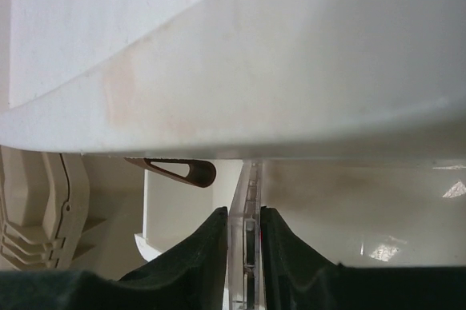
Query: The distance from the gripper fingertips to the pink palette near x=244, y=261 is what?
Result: Something like 2.5 cm.
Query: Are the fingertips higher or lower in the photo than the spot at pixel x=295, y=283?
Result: The fingertips are higher in the photo.
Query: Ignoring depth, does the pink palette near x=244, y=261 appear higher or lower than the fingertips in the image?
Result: The pink palette near x=244, y=261 is lower in the image.
